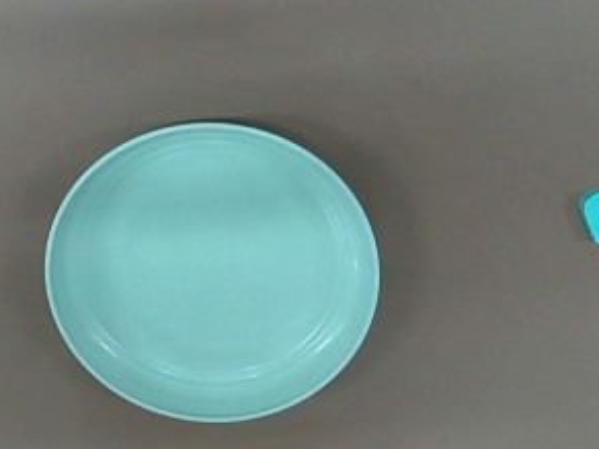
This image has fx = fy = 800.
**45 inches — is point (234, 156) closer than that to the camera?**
yes

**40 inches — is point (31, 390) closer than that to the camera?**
yes

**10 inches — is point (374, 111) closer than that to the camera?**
no

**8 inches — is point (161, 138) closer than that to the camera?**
no

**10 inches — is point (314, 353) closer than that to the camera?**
no

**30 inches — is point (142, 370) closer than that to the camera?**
yes

